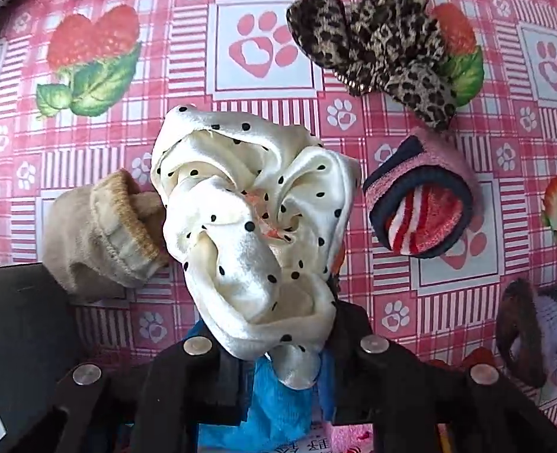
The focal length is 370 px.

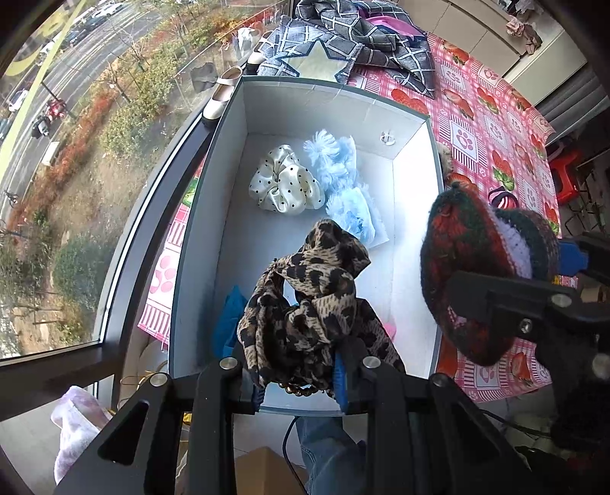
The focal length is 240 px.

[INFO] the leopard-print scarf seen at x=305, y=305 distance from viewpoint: 80 mm
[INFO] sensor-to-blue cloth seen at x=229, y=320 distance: 200 mm
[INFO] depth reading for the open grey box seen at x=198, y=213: 161 mm
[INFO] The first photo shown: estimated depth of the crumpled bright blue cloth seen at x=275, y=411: 163 mm
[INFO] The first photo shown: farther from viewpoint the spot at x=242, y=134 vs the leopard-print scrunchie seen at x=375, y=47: The leopard-print scrunchie seen at x=375, y=47
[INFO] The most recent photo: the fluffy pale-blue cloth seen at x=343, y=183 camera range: 221 mm
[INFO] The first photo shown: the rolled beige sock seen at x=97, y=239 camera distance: 161 mm
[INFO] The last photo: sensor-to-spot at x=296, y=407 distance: 148 mm
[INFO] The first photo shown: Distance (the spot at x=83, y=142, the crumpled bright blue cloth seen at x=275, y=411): 195 mm
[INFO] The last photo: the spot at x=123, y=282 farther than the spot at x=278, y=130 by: 300 mm
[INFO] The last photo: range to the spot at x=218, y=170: 185 mm
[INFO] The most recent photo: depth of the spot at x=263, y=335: 74 mm
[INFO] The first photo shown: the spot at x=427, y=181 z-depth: 177 mm
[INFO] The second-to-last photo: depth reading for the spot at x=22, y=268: 164 mm
